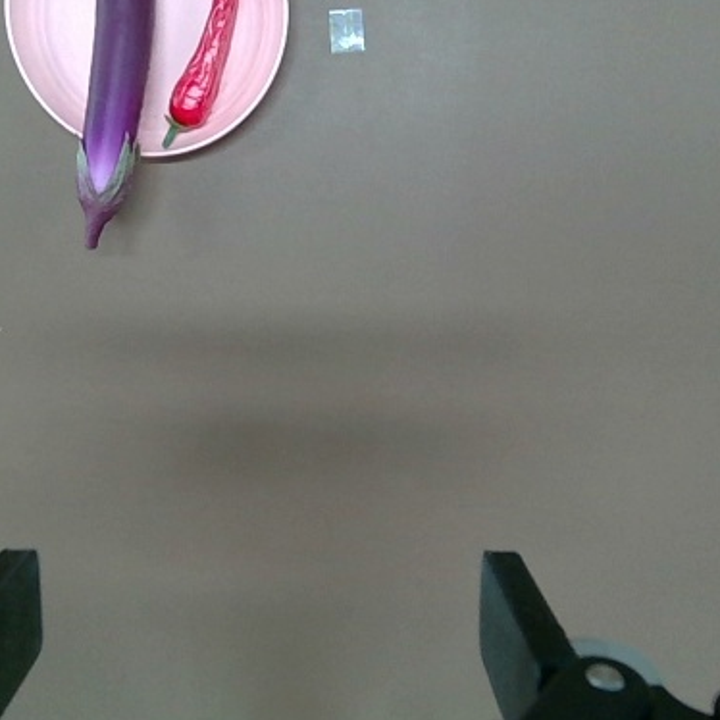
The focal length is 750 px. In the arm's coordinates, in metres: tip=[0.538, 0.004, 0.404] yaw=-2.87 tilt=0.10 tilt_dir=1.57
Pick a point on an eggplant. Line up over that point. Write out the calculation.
Eggplant: at (108, 151)
Spot straight below the gripper: (311, 267)
Error right in the picture ≈ -0.136 m
Error up in the picture ≈ 0.090 m
Picture right, in the arm's axes = (cos(yaw), sin(yaw)) = (cos(-2.87), sin(-2.87)) = (-0.963, -0.268)
Picture up, in the arm's axes = (-sin(yaw), cos(yaw)) = (0.268, -0.963)
Move = error right * picture right + error up * picture up = -0.136 * (-0.963, -0.268) + 0.090 * (0.268, -0.963) = (0.155, -0.050) m
New position = tip + move = (0.538, 0.004) + (0.155, -0.050) = (0.693, -0.046) m
Length of the move = sqrt(0.155^2 + (-0.050)^2) = 0.163 m
Lined up before the move (within 0.02 m)? 0.163 >= 0.02, so no
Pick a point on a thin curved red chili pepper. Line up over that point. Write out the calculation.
Thin curved red chili pepper: at (195, 93)
Spot straight below the gripper: (311, 267)
Error right in the picture ≈ -0.080 m
Error up in the picture ≈ 0.129 m
Picture right, in the arm's axes = (cos(yaw), sin(yaw)) = (cos(-2.87), sin(-2.87)) = (-0.963, -0.268)
Picture up, in the arm's axes = (-sin(yaw), cos(yaw)) = (0.268, -0.963)
Move = error right * picture right + error up * picture up = -0.080 * (-0.963, -0.268) + 0.129 * (0.268, -0.963) = (0.112, -0.103) m
New position = tip + move = (0.538, 0.004) + (0.112, -0.103) = (0.650, -0.099) m
Length of the move = sqrt(0.112^2 + (-0.103)^2) = 0.152 m
Lined up before the move (within 0.02 m)? 0.152 >= 0.02, so no
